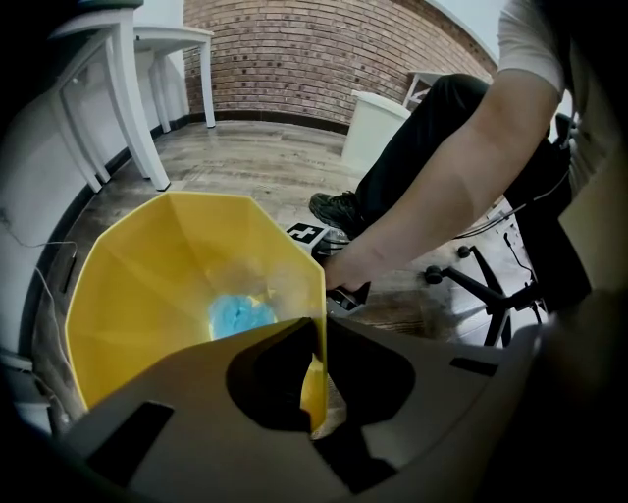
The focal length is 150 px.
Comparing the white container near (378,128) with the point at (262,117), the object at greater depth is the point at (262,117).
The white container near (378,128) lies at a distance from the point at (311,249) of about 32.4 inches.
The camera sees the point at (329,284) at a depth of 8.6 inches.
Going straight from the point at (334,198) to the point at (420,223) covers 14.4 inches.
